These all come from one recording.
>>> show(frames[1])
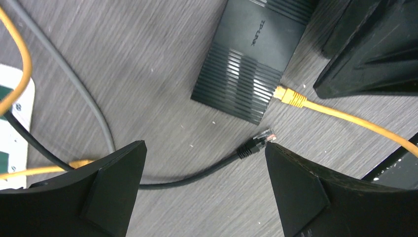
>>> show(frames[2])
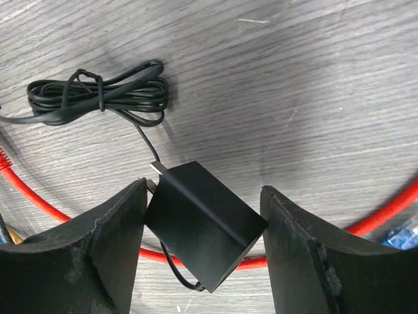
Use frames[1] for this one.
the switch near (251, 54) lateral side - right
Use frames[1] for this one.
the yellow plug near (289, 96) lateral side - right
